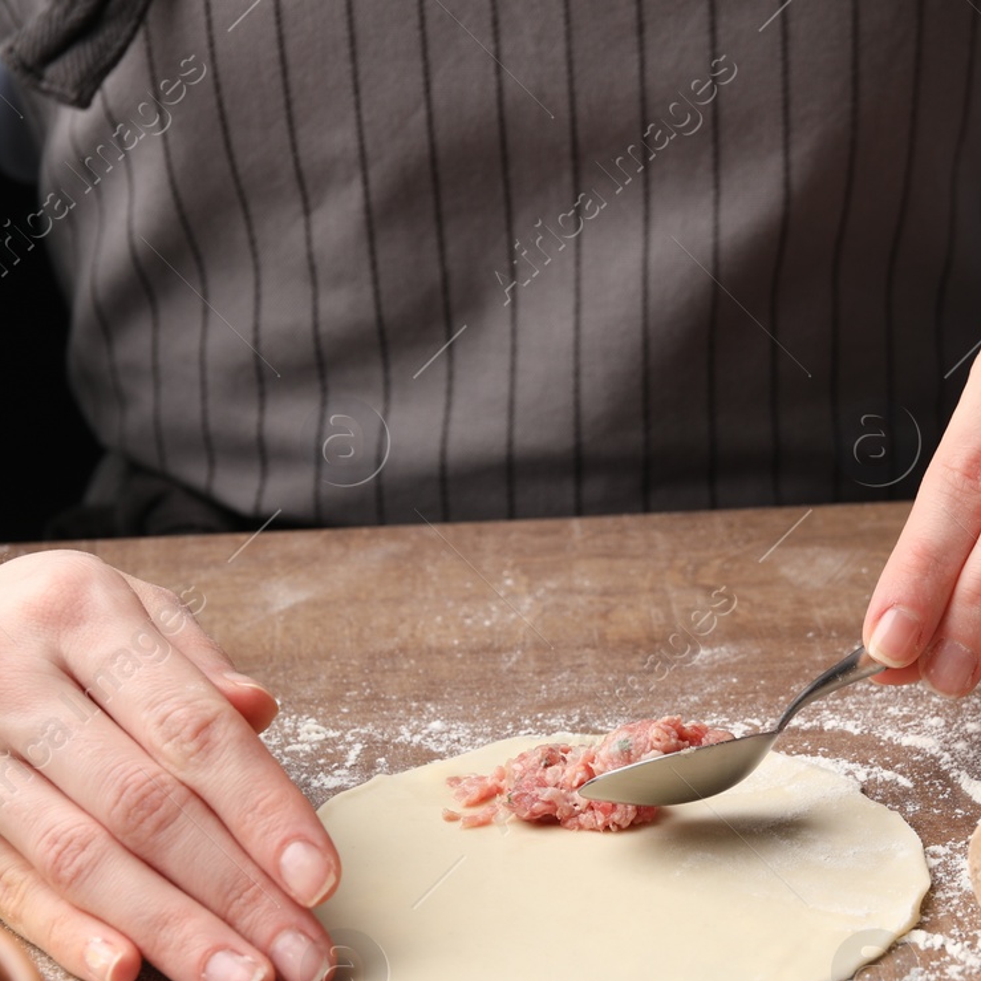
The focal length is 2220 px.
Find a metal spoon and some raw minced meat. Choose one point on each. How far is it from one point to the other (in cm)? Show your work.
Metal spoon: pixel (717, 757), depth ≈ 51.4 cm
Raw minced meat: pixel (568, 774), depth ≈ 52.3 cm
Gap across the image ≈ 3.5 cm
Depth gap = 52.3 - 51.4 = 0.9 cm
Straight-line distance = sqrt(gap across the image^2 + depth gap^2) = sqrt(3.5^2 + 0.9^2) = 3.6 cm
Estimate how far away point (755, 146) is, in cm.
67.3
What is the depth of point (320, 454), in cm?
70.5
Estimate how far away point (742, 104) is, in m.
0.667
